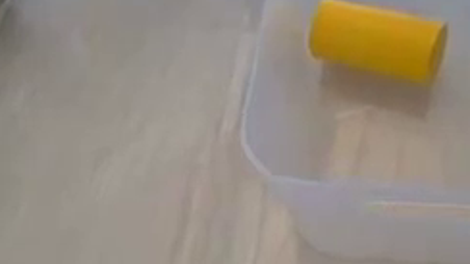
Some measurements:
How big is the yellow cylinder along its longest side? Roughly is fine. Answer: Roughly 62 millimetres.
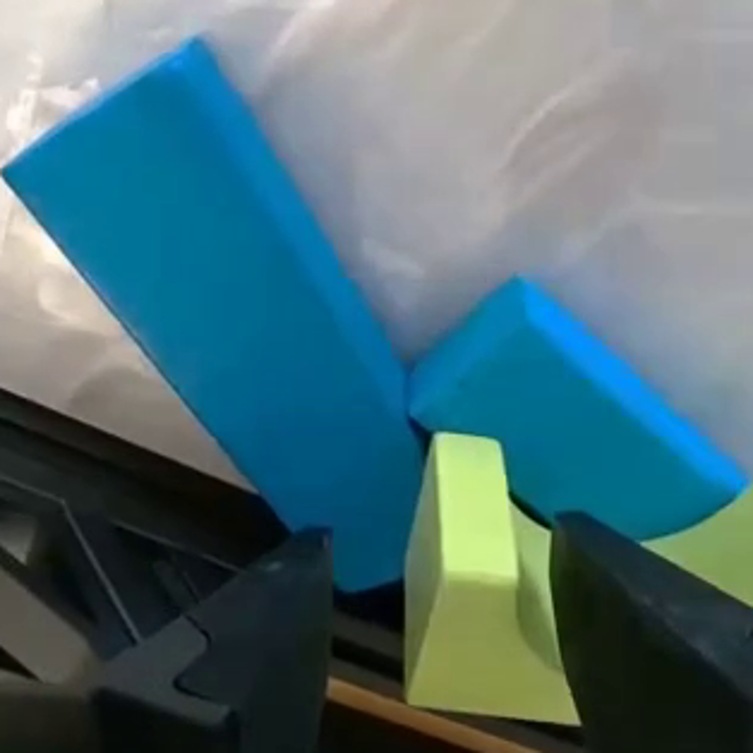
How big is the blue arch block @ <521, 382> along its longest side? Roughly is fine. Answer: Roughly 49 millimetres.
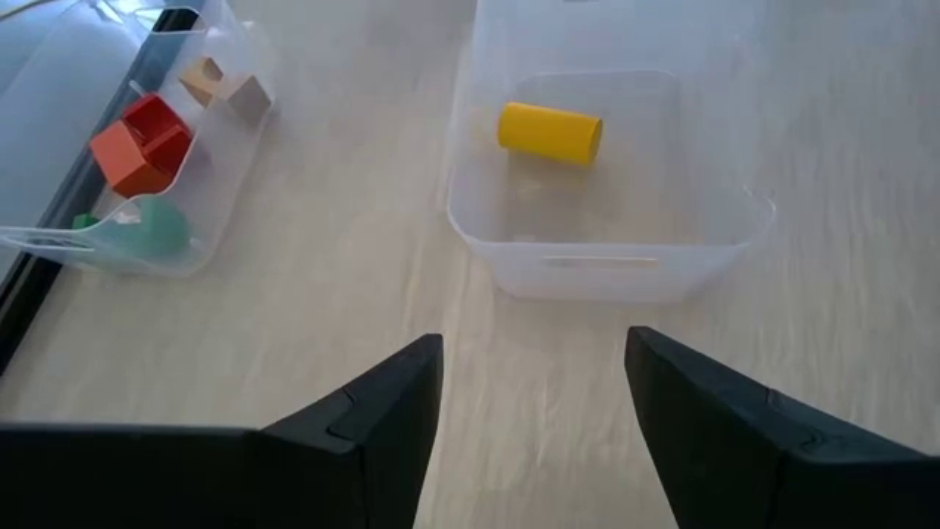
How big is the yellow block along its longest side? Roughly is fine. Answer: Roughly 62 millimetres.
